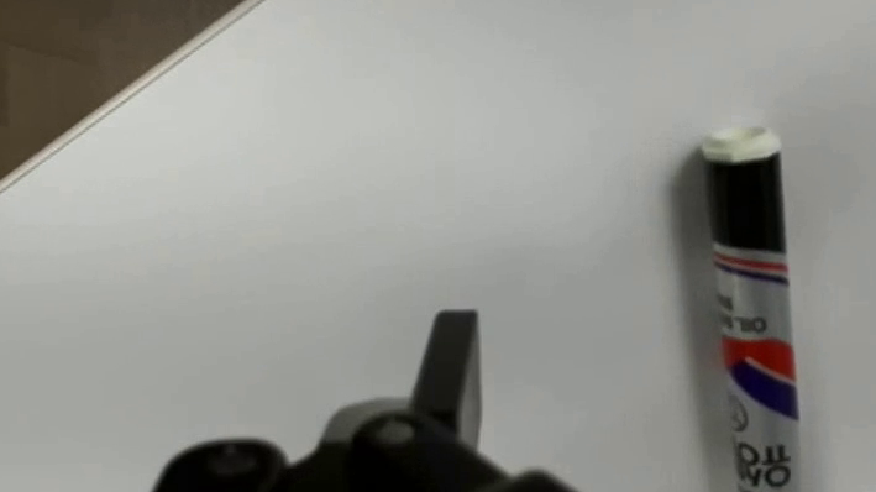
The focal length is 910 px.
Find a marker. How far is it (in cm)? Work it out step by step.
Location: (737, 147)
Opposite edges: (721, 338), (792, 333)
Span in pixels = √((792 − 721)² + (338 − 333)²) = 71 px
Actual span ≈ 1.5 cm
Distance = focal length × actual span ÷ span in pixels = 910 × 1.5 ÷ 71 = 19.2 cm
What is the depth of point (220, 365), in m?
0.227
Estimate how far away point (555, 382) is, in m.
0.221
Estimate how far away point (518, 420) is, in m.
0.226
